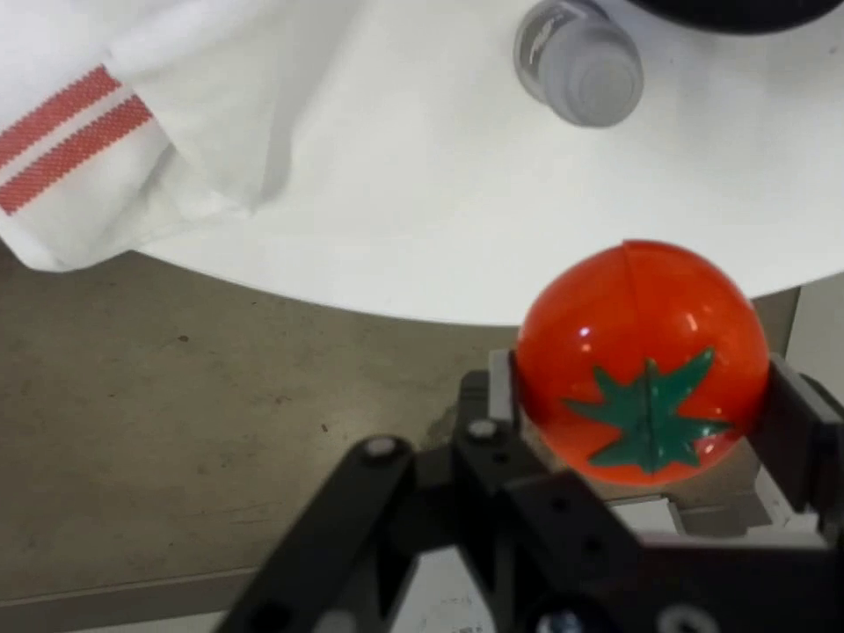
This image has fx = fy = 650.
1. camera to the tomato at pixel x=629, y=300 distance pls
Approx. 13.9 centimetres.
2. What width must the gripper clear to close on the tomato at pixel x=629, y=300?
Approx. 5.6 centimetres.
